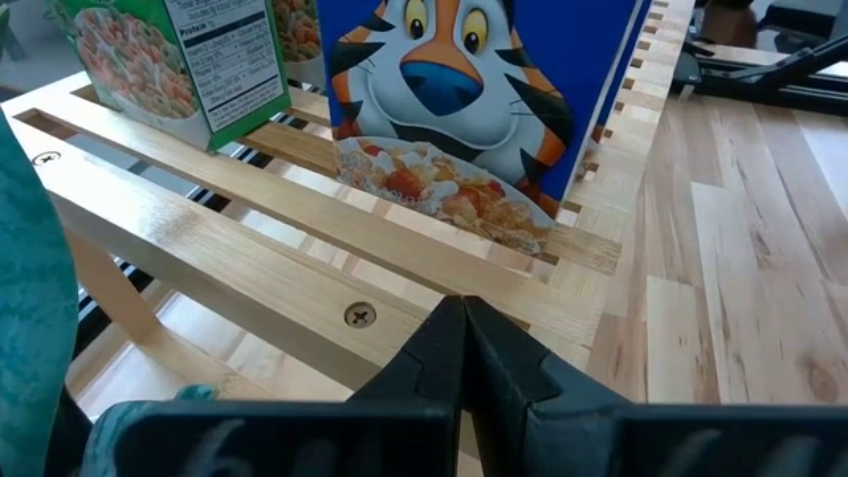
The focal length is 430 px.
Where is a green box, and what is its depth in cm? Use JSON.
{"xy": [180, 57], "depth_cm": 13.2}
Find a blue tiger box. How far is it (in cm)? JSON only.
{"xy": [469, 80], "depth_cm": 10.0}
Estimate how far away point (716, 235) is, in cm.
37.7
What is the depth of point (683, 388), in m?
0.278
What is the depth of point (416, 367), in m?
0.067
